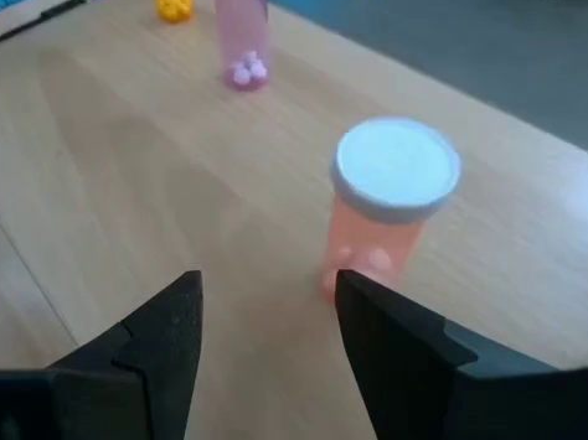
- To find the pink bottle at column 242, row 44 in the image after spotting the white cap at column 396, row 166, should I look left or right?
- left
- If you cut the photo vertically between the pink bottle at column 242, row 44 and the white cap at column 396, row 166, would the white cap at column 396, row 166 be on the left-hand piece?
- no
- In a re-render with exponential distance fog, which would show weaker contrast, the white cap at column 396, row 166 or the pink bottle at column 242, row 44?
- the pink bottle
